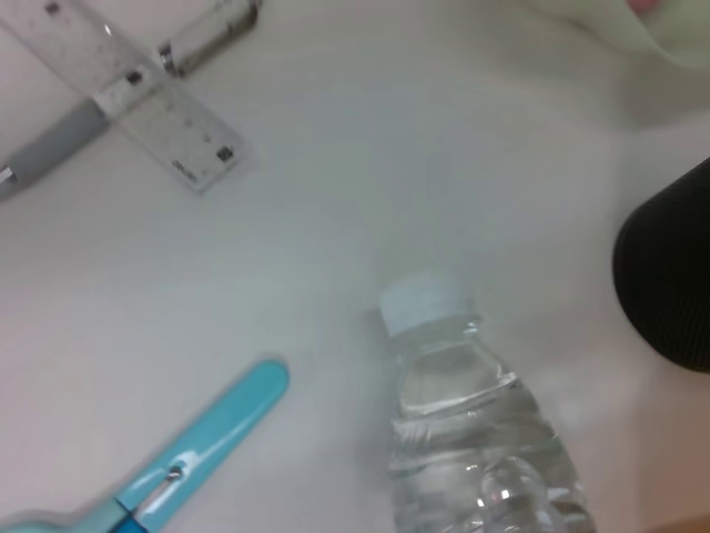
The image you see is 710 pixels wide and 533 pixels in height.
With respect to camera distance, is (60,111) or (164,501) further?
(60,111)

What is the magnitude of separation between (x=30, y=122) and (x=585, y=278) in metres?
0.227

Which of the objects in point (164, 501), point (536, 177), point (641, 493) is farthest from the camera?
point (536, 177)

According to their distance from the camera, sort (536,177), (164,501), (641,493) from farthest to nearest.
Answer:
1. (536,177)
2. (641,493)
3. (164,501)

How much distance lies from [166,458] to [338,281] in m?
0.088

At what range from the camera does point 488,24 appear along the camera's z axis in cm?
30.5

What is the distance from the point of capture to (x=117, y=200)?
0.847ft

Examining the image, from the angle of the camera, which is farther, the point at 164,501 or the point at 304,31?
the point at 304,31

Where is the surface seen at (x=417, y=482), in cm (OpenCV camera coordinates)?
(1.7, 6.5, 20.5)

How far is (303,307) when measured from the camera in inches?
10.05

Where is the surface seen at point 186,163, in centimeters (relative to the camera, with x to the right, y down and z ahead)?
(-6.5, -3.9, 24.8)

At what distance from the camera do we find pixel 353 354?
0.828 ft

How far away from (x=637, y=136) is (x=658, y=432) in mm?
127

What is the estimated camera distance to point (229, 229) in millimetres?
261

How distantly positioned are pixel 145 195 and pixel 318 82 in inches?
3.39

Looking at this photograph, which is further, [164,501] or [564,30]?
[564,30]

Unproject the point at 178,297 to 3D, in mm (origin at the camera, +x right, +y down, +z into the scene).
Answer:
(-69, 11, 250)

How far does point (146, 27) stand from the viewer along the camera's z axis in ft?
0.923

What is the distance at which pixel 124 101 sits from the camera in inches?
10.21

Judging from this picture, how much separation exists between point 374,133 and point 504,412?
13.2cm

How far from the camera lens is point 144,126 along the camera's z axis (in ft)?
0.837

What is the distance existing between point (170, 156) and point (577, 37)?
0.625 ft

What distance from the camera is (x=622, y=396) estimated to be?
261mm
